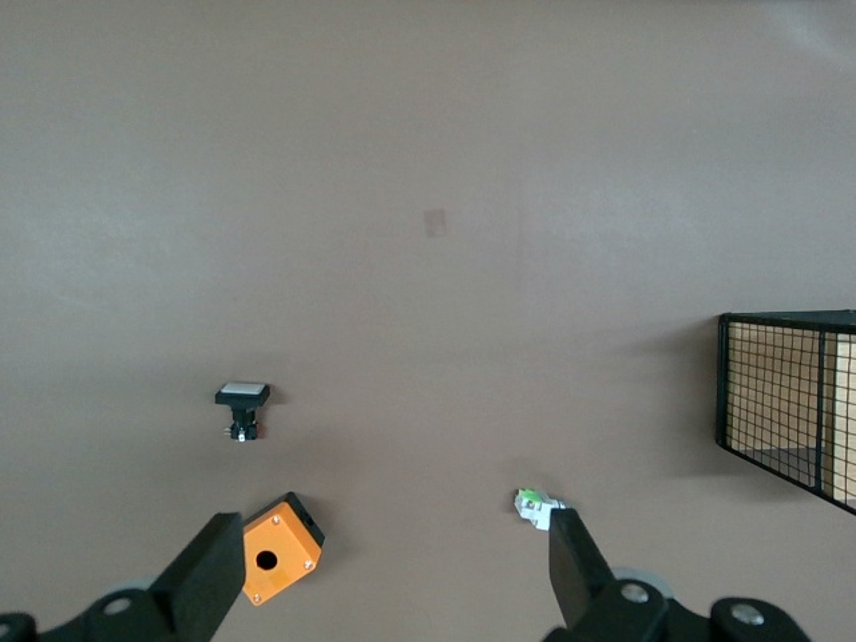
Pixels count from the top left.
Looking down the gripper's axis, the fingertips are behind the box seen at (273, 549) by 352 millimeters.
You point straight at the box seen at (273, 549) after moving 154 millimeters to the left and 199 millimeters down.
